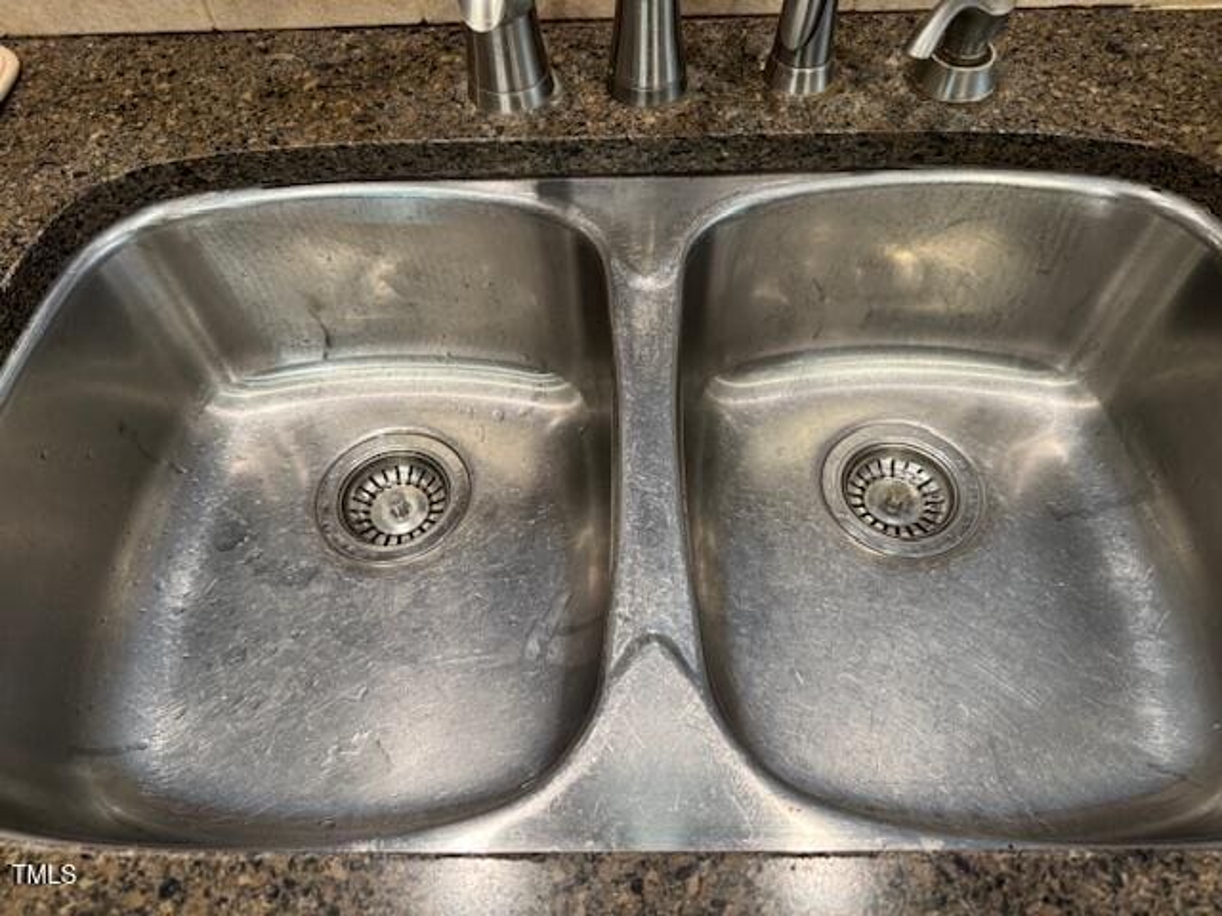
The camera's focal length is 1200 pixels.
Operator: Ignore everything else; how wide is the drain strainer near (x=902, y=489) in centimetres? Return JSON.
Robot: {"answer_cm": 11.4}
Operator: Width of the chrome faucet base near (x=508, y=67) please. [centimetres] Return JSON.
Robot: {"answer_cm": 5.3}
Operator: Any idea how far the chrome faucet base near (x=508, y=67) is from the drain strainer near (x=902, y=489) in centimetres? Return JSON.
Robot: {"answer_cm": 38.8}
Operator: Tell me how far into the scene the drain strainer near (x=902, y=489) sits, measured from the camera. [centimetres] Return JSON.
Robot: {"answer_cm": 83.4}
